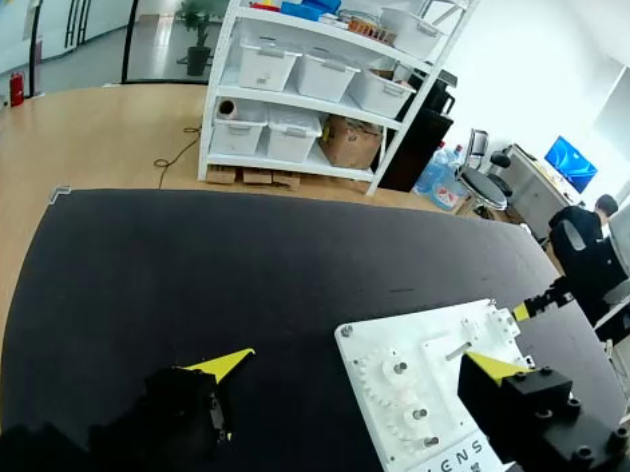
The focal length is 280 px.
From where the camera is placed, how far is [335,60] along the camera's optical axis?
1.201 m

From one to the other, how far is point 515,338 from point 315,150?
1.560 meters

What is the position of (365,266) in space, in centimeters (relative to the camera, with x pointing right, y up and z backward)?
(7.0, -4.2, -38.3)

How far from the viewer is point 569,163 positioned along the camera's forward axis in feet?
6.690

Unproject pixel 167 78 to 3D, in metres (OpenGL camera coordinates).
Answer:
(-1.400, 1.435, -2.033)

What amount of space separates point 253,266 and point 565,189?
316.5 centimetres

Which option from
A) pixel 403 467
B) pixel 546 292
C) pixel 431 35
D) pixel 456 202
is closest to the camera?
pixel 403 467

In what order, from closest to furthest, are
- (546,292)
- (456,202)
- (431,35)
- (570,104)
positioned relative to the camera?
(546,292)
(431,35)
(456,202)
(570,104)

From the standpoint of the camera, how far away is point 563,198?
185.9 cm

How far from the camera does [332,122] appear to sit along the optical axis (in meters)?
1.627

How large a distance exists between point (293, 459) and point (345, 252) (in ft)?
0.896

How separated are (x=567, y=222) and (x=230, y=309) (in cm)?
43.1

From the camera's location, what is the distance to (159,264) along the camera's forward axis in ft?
0.933

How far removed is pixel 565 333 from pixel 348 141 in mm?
1418

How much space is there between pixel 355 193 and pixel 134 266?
1604mm

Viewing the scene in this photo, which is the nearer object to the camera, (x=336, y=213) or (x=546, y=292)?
(x=546, y=292)

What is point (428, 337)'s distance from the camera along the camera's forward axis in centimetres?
31.7

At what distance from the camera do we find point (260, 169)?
158.9cm

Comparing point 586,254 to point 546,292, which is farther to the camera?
point 546,292

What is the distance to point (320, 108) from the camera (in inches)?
51.50

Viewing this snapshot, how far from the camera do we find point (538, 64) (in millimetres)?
1628

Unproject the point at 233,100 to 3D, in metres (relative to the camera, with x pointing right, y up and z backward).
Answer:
(-0.405, 0.637, -1.194)

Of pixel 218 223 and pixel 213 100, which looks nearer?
pixel 218 223
